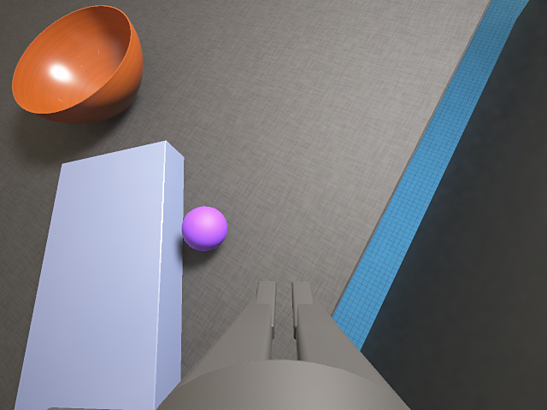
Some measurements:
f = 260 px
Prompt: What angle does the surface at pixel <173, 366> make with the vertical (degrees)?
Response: 0

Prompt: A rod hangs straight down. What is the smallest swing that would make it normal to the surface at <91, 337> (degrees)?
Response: 0

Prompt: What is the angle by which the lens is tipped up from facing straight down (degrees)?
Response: 22

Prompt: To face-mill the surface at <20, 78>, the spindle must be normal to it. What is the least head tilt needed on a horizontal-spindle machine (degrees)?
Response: 5

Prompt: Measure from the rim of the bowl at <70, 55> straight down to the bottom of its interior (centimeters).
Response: 6

